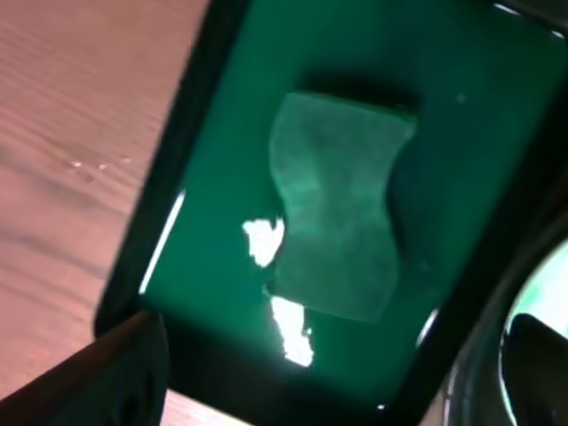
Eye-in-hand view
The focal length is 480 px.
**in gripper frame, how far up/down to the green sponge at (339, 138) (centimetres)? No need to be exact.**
Move 2 centimetres down.

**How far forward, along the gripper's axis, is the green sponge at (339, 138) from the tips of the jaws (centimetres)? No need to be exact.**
The green sponge at (339, 138): 15 centimetres.

